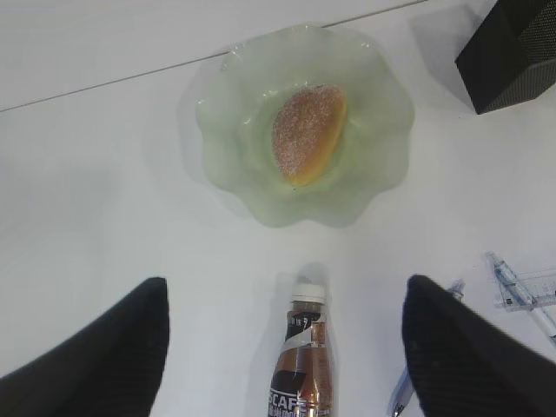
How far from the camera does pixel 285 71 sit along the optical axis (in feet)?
1.550

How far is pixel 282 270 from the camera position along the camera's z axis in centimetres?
44.9

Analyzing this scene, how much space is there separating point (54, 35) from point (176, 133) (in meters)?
0.197

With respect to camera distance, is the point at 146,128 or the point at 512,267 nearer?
the point at 512,267

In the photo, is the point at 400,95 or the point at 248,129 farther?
the point at 248,129

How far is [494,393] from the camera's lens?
7.4 cm

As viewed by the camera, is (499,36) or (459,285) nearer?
(499,36)

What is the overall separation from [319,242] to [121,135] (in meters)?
0.253

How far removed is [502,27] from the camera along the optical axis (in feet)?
1.314

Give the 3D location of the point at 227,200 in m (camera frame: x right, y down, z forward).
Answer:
(-0.056, 0.007, 0.467)

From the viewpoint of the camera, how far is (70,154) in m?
0.483

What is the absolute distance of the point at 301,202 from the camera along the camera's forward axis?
1.499 ft

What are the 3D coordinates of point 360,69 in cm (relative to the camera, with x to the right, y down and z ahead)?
(8.7, -13.2, 45.7)

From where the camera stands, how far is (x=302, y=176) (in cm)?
42.9

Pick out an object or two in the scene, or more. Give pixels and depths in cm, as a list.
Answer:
- plate (383, 165): 44.3 cm

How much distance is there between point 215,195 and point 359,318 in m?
0.199

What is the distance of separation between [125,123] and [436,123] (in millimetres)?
352

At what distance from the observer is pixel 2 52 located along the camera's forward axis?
1.681 ft
